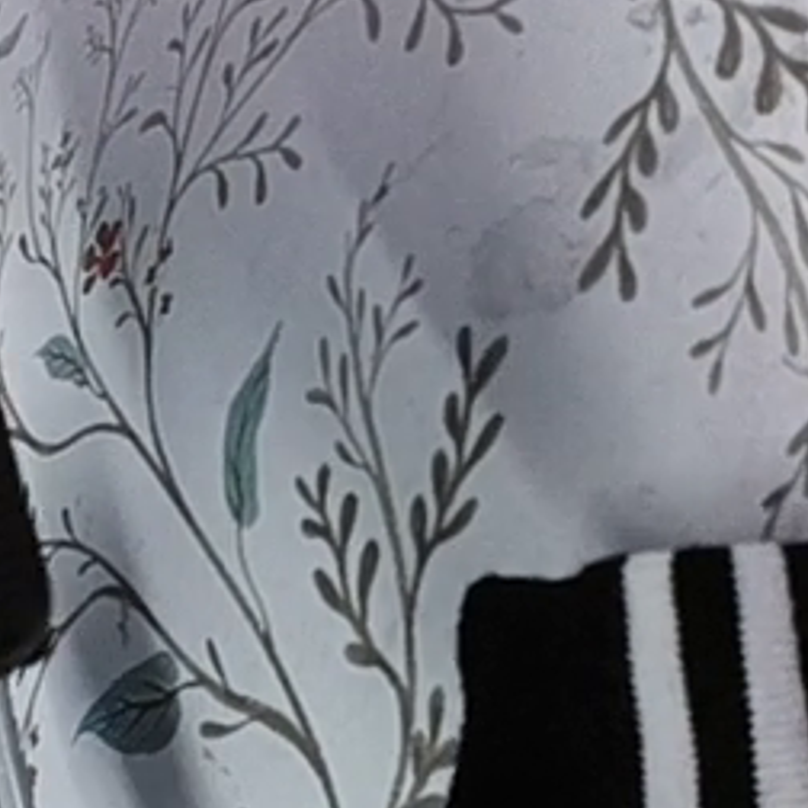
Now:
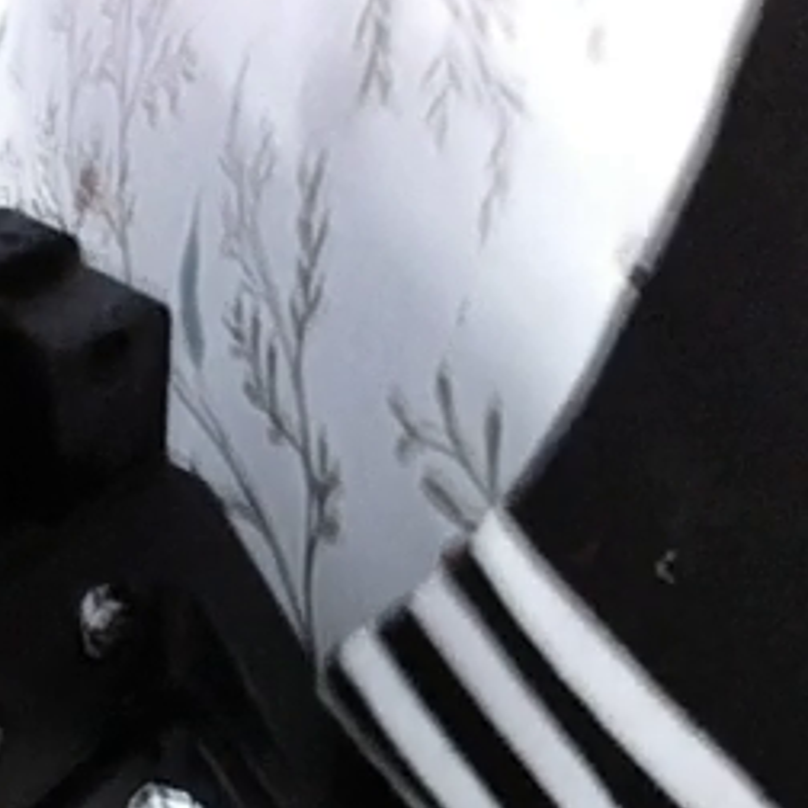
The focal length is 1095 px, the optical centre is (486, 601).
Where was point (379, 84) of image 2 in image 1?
[621, 272]
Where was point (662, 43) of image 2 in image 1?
out of view
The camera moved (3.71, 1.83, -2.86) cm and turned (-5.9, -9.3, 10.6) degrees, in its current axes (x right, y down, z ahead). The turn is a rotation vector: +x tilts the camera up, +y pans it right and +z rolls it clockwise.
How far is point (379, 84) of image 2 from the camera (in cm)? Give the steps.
Match in image 1: (621, 272)
Lens distortion: too large to triangulate
Depth ≈ 12.9 cm
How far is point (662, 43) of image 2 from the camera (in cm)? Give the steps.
Match in image 1: out of view, so can't triangulate
Depth ≈ 9.2 cm
